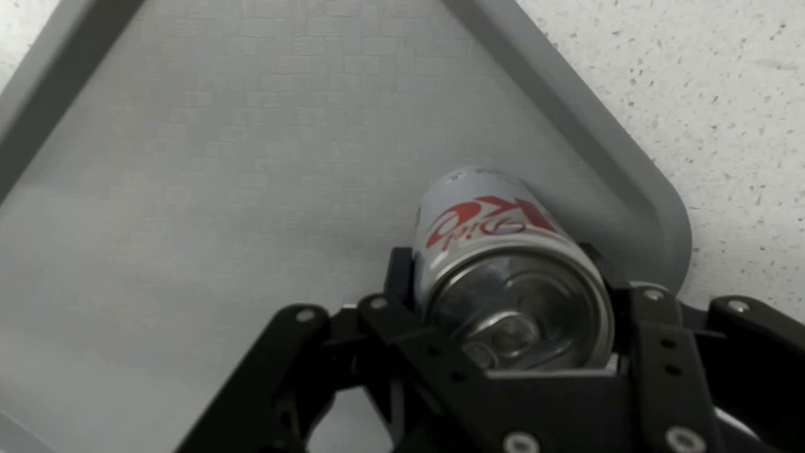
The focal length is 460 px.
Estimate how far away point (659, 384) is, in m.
0.085
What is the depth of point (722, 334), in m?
0.115
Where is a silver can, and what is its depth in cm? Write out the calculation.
Pixel: (510, 290)
Endpoints: (415, 268), (595, 268)
Size in the image = 595 − 415 = 180 px
Physical size ≈ 5.2 cm
Distance from the camera = focal length × physical size / size in the image = 460 × 5.2 / 180 = 13.3 cm
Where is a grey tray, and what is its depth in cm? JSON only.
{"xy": [266, 121], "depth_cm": 23.6}
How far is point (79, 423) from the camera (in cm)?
31.3
